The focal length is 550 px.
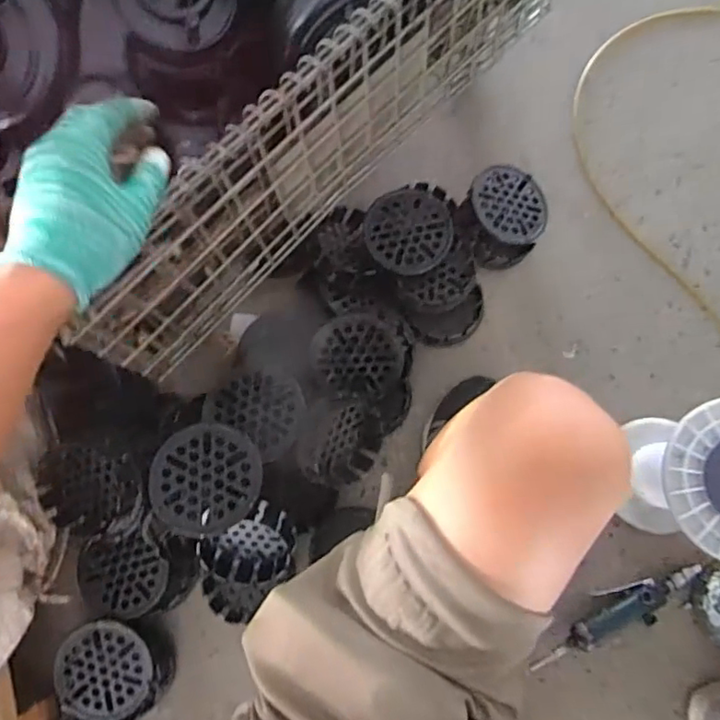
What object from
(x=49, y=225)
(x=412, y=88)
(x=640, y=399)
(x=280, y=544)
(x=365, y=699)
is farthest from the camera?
(x=640, y=399)

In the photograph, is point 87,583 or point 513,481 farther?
point 87,583

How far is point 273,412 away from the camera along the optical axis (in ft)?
2.48

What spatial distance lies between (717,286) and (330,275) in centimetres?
62.3

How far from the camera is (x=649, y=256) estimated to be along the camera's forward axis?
900 mm

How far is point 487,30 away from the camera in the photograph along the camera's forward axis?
2.436 feet

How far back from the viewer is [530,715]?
30.87 inches

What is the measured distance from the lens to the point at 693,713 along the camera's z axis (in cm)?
75.7

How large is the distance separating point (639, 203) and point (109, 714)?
1113 millimetres

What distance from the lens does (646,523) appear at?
0.83 metres

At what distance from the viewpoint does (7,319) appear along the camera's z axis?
1.048 ft

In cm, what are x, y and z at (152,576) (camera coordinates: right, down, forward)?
(-29.1, 30.5, 78.3)

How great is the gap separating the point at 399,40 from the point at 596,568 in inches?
29.37

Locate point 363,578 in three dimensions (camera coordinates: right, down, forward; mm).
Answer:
(3, 164, 417)

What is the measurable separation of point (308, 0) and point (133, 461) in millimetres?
572

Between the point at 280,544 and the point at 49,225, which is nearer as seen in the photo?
the point at 49,225

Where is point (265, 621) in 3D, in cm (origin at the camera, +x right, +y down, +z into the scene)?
(-7.4, 20.5, 43.7)

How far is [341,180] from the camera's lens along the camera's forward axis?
734 millimetres

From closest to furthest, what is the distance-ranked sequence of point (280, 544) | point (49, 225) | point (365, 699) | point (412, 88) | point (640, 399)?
point (49, 225), point (365, 699), point (412, 88), point (280, 544), point (640, 399)

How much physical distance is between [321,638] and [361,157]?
1.887 feet

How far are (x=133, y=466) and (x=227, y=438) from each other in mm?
126

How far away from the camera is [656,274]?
2.936 feet

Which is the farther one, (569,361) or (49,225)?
(569,361)
